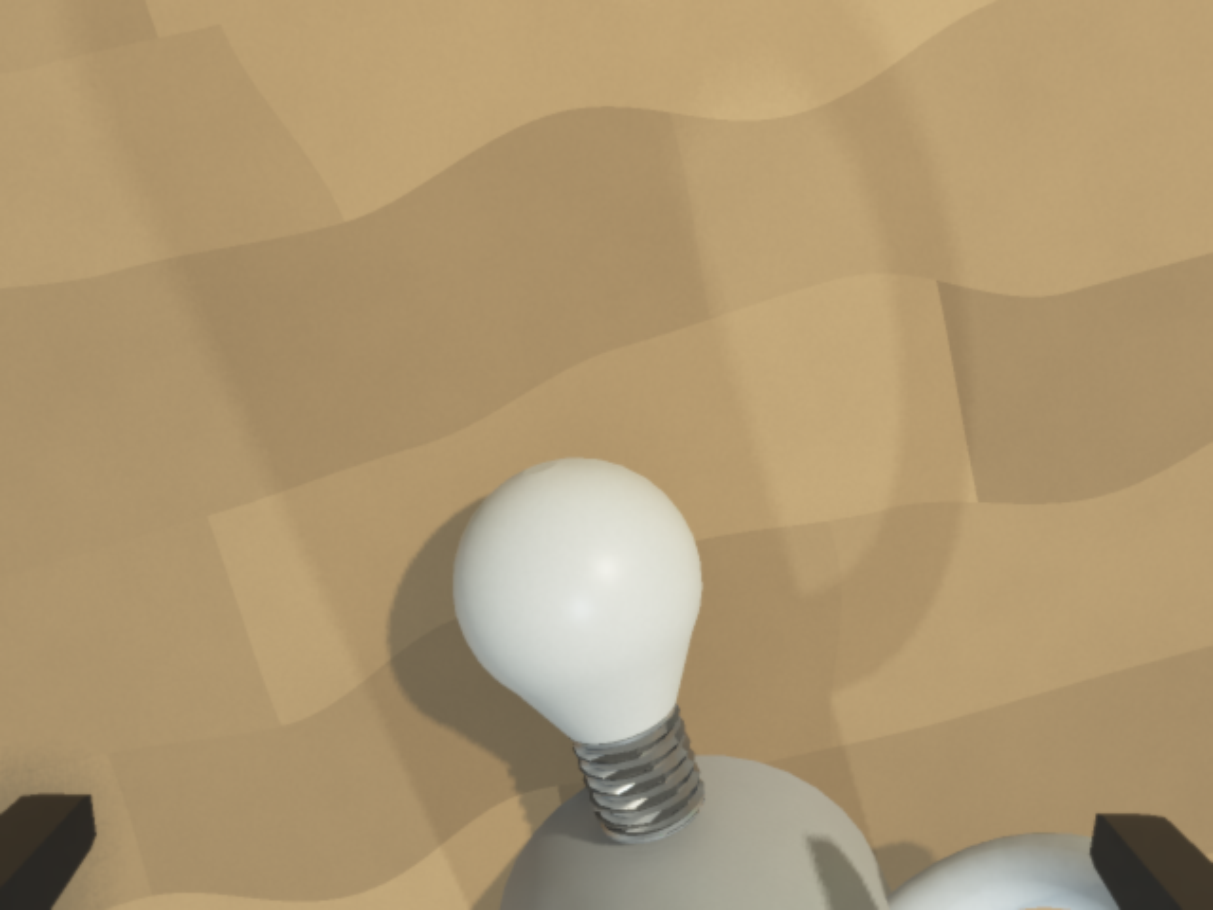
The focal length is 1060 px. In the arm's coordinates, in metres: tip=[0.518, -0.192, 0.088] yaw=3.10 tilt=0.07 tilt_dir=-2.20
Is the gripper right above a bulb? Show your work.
Bulb: at (592, 628)
Going straight down, the gripper lands at: (588, 700)
Gap right in the image: about 0.001 m
Gap up in the image: about 0.012 m
Image right, in the arm's axes = (cos(yaw), sin(yaw)) = (cos(3.10), sin(3.10)) = (-0.999, 0.042)
Image up, in the arm's axes = (-sin(yaw), cos(yaw)) = (-0.042, -0.999)
Move = gap right * image right + gap up * image up = 0.001 * (-0.999, 0.042) + 0.012 * (-0.042, -0.999) = (-0.002, -0.012) m
Target = tip + move = (0.518, -0.192) + (-0.002, -0.012) = (0.516, -0.204) m
Distance to move = sqrt((-0.002)^2 + (-0.012)^2) = 0.012 m
Lined up (within 0.02 m)? 0.012 < 0.02, so yes
